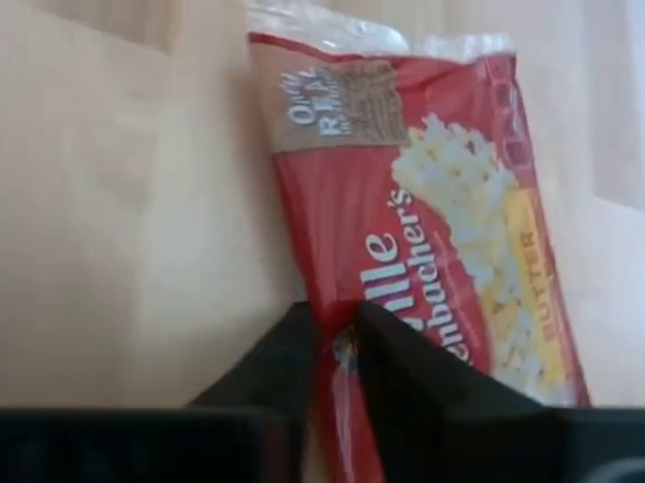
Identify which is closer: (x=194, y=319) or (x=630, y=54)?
(x=194, y=319)

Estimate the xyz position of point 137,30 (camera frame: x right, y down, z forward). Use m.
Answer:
(-0.045, -0.052, 0.103)

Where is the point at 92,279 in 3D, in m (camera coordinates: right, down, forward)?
(-0.050, 0.008, 0.090)

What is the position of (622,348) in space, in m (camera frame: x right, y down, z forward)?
(0.132, 0.047, 0.201)

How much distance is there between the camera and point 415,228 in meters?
0.116

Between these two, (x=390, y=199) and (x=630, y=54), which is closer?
(x=390, y=199)

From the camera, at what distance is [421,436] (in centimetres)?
6.6

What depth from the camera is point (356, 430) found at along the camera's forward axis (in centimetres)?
9.9

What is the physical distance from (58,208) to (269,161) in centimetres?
5.3

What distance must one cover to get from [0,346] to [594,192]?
229 millimetres

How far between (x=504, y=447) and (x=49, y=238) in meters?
0.089

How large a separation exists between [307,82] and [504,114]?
71mm

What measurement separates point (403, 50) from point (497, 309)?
0.081m

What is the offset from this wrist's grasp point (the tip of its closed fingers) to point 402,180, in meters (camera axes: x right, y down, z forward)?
(0.019, -0.035, 0.007)

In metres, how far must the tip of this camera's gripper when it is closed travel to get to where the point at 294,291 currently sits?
0.013

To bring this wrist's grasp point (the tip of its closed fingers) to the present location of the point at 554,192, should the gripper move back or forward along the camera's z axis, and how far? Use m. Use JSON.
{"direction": "forward", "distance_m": 0.080}

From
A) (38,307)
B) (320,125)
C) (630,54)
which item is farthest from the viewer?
(630,54)

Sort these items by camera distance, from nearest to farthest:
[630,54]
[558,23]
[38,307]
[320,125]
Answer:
1. [38,307]
2. [320,125]
3. [558,23]
4. [630,54]

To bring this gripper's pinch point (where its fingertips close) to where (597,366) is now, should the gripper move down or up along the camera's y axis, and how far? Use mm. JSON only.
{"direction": "down", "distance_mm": 33}

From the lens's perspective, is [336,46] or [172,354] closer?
[172,354]

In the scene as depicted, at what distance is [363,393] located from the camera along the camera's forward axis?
0.096 m

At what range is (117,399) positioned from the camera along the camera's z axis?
0.090 m

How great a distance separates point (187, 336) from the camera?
0.100m

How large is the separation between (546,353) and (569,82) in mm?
137

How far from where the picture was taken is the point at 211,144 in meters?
0.109

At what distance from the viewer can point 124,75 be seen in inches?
3.93

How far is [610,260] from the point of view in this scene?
8.12 inches
